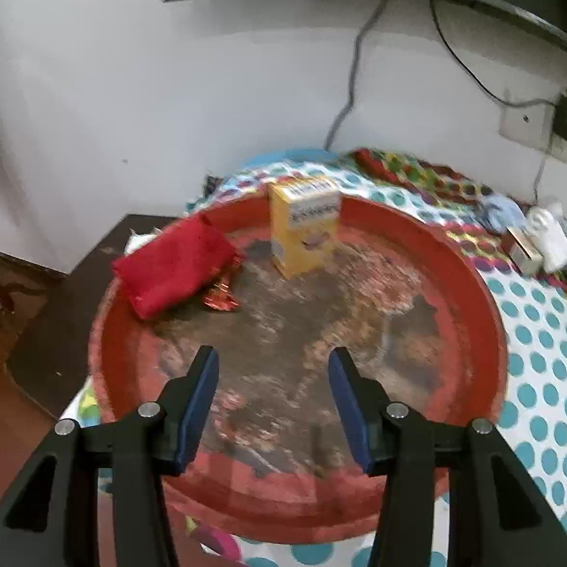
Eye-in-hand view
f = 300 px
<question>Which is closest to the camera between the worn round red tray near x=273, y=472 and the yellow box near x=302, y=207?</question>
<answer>the worn round red tray</answer>
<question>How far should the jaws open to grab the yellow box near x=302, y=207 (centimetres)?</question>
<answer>roughly 5.7 cm</answer>
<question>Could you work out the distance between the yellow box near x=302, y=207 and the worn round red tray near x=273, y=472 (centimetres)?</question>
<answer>roughly 18.9 cm</answer>
